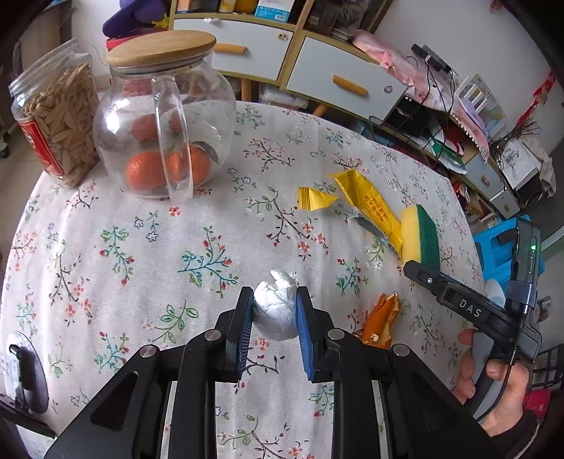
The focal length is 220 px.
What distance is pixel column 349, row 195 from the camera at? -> 8.1 in
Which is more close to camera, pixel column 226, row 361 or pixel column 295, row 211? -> Pixel column 226, row 361
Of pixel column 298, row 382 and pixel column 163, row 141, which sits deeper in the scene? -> Pixel column 298, row 382
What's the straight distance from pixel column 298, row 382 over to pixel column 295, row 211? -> 6.0 in
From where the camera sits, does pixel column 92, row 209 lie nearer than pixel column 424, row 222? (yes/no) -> Yes
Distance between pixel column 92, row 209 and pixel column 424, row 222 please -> 13.8 in
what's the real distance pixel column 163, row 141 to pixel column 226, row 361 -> 4.0 in
